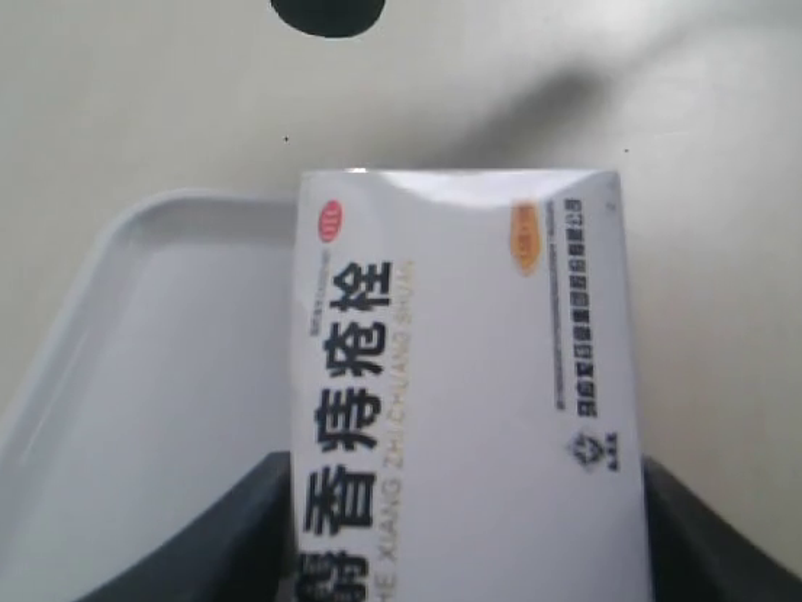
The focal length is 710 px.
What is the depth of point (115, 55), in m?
0.354
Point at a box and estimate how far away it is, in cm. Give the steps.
Position in the image: (461, 421)
Endpoints: (292, 433), (637, 433)
Apparent size = 637 − 292 = 345 px
Actual size ≈ 4.9 cm
Distance = focal length × actual size / apparent size = 710 × 4.9 / 345 = 10.1 cm
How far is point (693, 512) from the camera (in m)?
0.095
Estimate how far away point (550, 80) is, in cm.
31.2
